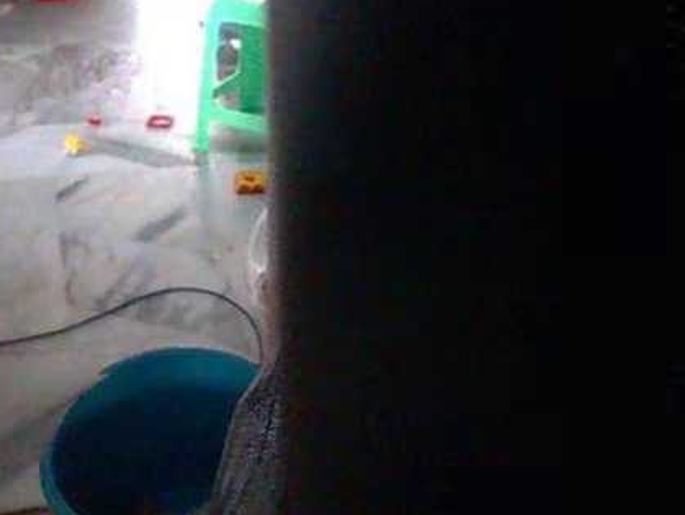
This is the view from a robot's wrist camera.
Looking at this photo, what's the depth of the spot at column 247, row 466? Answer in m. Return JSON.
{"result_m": 0.078}
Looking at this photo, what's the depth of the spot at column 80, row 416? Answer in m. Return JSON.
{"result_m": 0.777}
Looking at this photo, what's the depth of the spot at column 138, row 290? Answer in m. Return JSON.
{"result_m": 1.303}
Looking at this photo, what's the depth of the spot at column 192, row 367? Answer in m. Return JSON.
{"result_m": 0.854}
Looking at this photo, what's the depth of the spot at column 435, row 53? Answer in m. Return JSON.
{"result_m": 0.052}
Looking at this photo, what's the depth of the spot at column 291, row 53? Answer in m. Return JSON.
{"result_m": 0.052}
